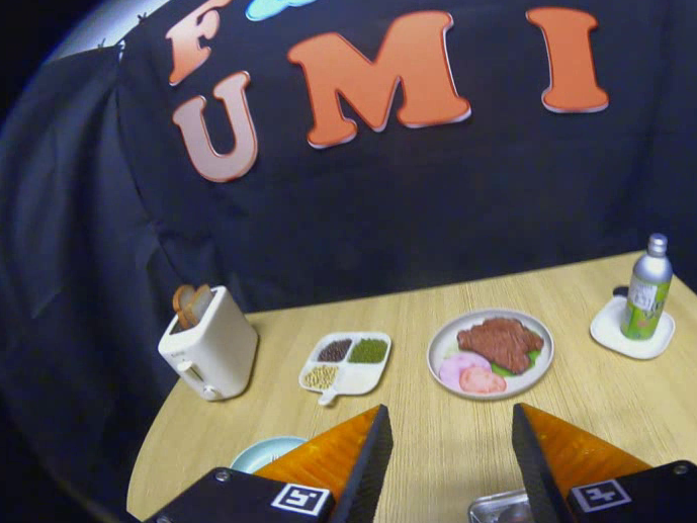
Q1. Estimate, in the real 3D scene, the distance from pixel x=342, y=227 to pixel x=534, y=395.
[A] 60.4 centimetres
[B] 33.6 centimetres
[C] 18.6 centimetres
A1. [A] 60.4 centimetres

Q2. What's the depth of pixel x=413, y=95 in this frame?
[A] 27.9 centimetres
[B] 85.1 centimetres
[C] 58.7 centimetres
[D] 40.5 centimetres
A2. [C] 58.7 centimetres

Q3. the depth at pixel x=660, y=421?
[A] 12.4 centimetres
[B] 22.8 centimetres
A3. [B] 22.8 centimetres

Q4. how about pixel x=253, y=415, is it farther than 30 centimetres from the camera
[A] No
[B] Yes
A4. [B] Yes

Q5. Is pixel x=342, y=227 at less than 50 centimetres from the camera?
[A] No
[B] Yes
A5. [A] No

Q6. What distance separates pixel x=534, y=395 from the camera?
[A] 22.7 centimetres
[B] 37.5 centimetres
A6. [B] 37.5 centimetres

